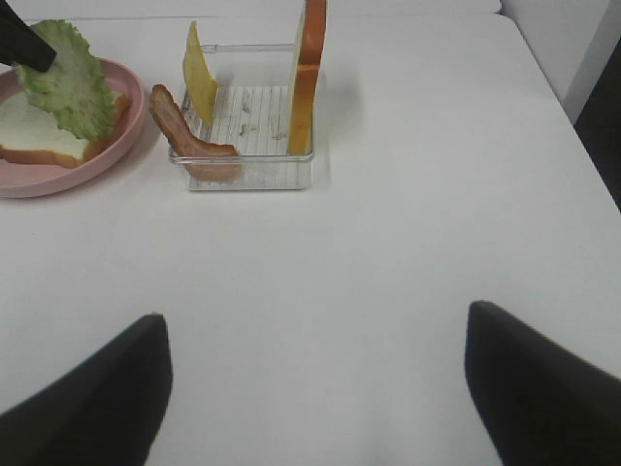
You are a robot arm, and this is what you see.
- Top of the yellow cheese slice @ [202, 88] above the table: 7.0 cm.
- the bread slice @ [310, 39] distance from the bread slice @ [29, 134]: 30.2 cm.
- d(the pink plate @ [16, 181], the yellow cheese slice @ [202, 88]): 20.6 cm.
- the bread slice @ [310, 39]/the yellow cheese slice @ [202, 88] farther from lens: The yellow cheese slice.
